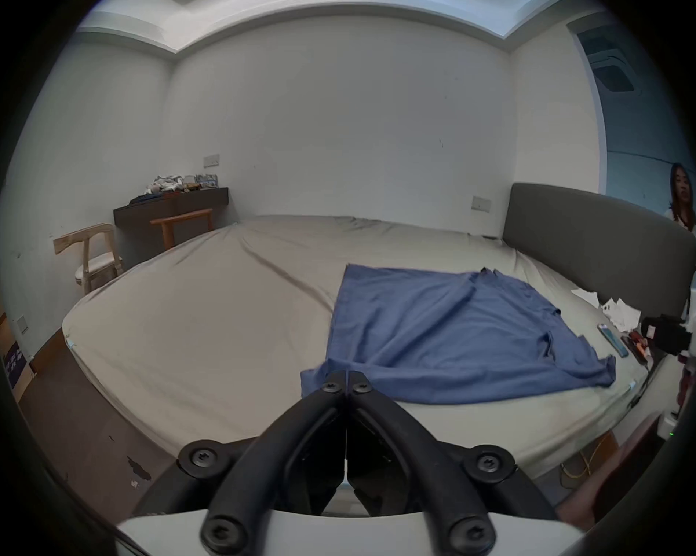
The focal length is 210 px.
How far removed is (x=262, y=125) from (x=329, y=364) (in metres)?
1.695

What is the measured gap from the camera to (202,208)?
1.181 metres

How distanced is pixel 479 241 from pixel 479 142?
0.779m

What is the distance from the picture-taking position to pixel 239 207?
4.892 feet

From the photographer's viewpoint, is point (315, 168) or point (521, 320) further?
point (315, 168)

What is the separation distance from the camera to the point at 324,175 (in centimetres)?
136.5

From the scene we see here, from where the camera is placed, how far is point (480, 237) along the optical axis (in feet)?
4.444

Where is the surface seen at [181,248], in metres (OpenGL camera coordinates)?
(-0.734, 0.132, -0.730)

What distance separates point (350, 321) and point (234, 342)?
0.206 metres

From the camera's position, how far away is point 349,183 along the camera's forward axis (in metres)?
1.378

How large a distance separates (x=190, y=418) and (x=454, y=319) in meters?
0.478

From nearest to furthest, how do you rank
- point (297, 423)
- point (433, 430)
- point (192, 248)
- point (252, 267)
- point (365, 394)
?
point (297, 423)
point (365, 394)
point (433, 430)
point (252, 267)
point (192, 248)

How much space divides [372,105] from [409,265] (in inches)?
48.98

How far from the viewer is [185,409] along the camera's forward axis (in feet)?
0.578

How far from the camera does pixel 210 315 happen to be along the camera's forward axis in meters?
0.359

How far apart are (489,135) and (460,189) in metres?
0.538

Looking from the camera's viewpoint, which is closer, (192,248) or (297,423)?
(297,423)

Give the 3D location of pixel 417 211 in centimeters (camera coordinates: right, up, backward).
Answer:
(50.4, 48.8, -142.1)

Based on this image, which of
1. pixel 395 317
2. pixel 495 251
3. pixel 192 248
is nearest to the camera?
pixel 395 317

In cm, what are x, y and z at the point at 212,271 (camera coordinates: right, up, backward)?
(-40.3, 1.9, -53.9)

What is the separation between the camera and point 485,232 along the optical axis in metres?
1.426

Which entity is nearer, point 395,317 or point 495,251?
point 395,317

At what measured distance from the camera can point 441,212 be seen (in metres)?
1.405
